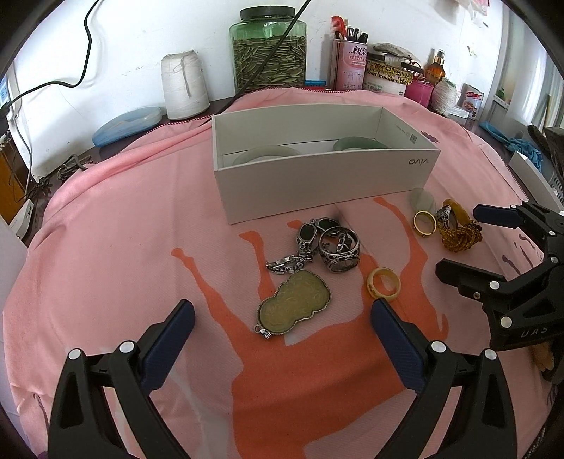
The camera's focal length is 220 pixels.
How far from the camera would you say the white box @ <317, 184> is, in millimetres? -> about 141 millimetres
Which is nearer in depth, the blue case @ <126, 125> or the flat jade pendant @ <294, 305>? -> the flat jade pendant
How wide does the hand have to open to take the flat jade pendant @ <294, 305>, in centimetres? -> about 2.2 centimetres
